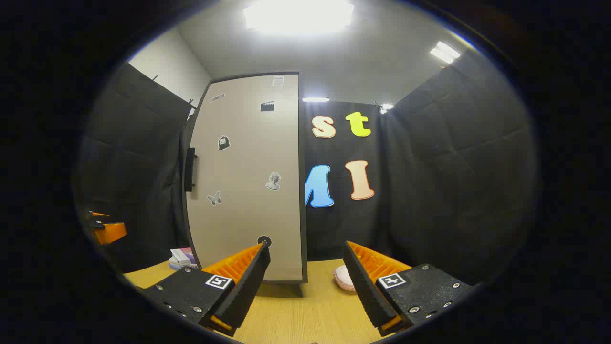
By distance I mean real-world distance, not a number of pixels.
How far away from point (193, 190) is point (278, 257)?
13.39 inches

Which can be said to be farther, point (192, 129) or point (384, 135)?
point (384, 135)

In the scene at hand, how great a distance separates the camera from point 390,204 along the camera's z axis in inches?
31.52

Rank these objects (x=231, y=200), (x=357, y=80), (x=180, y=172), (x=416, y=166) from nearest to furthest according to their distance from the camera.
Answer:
(x=231, y=200)
(x=416, y=166)
(x=180, y=172)
(x=357, y=80)

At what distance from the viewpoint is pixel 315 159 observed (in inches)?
42.05

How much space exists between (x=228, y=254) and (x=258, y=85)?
62.9cm

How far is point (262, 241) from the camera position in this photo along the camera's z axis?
37.3 centimetres

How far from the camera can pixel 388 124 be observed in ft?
3.03

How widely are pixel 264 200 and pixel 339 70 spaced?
8.682ft

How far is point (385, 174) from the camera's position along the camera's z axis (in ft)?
2.95

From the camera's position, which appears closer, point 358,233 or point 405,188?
point 405,188

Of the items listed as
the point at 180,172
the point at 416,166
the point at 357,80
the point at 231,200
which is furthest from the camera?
the point at 357,80

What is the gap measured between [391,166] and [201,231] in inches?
40.15

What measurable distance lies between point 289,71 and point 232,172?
1.478ft

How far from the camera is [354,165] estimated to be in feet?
3.35

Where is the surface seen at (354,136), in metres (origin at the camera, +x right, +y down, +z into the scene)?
(0.357, -0.326, 1.062)

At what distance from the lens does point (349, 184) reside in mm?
1027

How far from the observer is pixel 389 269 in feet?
0.26

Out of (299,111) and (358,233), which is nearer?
(299,111)

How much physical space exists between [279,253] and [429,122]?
0.97 m

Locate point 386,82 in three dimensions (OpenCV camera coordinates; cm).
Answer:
(143.7, -188.9, 198.1)

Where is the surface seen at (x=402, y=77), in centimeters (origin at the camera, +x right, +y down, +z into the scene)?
(170.0, -198.3, 175.2)

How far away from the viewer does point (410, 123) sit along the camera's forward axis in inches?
28.66
